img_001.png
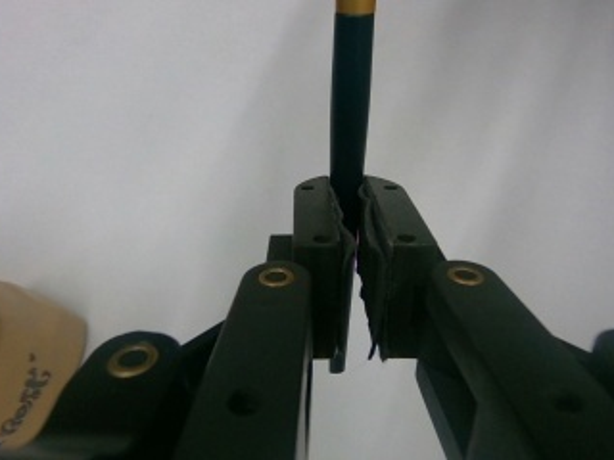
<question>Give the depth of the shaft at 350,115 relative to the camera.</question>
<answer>About 8.1 cm</answer>
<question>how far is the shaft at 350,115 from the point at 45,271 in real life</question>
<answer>About 21.1 cm</answer>
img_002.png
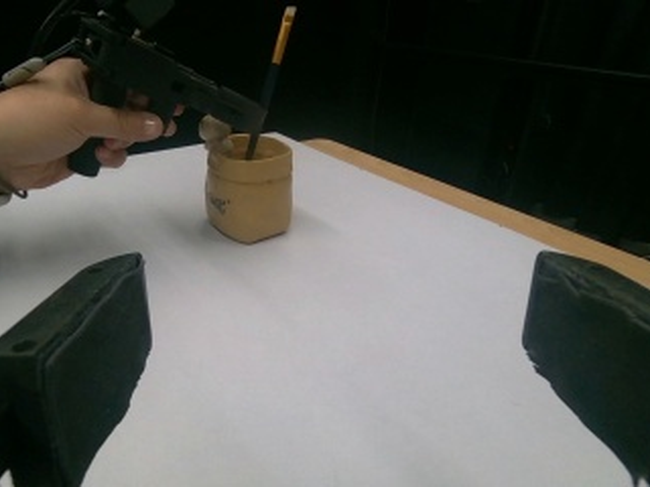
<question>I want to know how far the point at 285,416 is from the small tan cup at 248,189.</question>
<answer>About 19.4 cm</answer>
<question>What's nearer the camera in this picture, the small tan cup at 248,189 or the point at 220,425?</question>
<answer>The point at 220,425</answer>
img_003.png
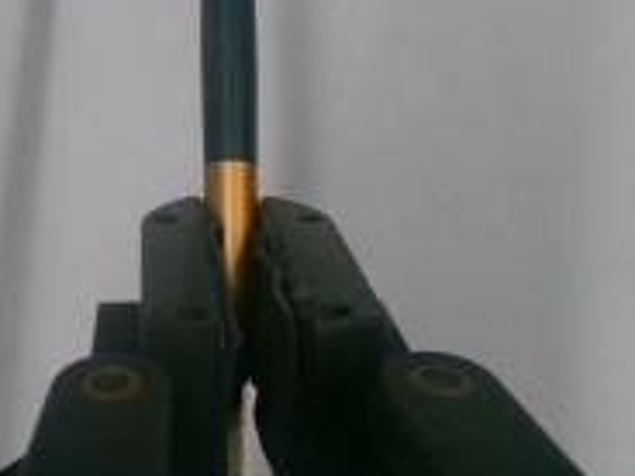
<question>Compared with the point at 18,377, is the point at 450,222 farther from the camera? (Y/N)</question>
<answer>Y</answer>
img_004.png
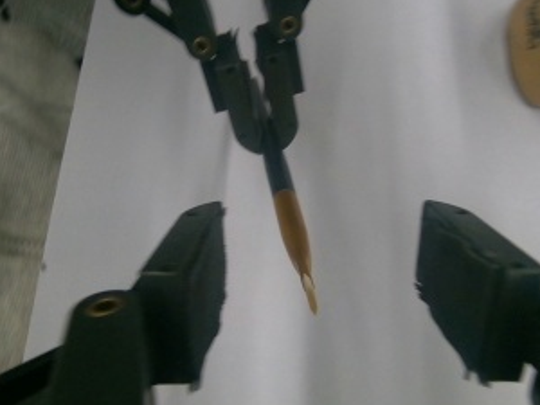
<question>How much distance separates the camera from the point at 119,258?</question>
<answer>About 20.6 cm</answer>
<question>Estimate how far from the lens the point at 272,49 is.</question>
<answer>About 13.1 cm</answer>
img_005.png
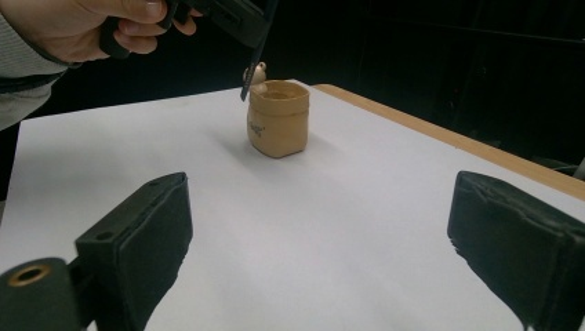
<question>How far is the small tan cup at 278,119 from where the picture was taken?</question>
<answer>About 35.0 cm</answer>
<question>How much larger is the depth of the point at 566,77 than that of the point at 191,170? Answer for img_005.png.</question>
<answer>About 123.3 cm</answer>
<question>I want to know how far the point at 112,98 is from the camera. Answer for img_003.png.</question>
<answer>About 18.8 cm</answer>
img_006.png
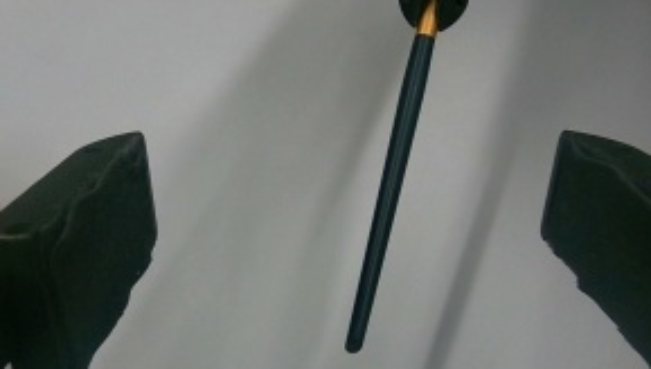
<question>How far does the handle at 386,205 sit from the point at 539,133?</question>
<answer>About 14.3 cm</answer>
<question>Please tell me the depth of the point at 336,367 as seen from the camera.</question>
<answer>About 19.8 cm</answer>
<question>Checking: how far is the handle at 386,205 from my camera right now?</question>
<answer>About 16.6 cm</answer>
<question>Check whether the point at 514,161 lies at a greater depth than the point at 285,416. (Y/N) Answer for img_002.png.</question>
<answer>Y</answer>
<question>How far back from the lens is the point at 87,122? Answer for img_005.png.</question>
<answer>About 44.2 cm</answer>
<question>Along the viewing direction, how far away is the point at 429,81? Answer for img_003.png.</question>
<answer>About 20.8 cm</answer>
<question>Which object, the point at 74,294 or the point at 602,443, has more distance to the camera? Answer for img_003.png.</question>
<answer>The point at 602,443</answer>
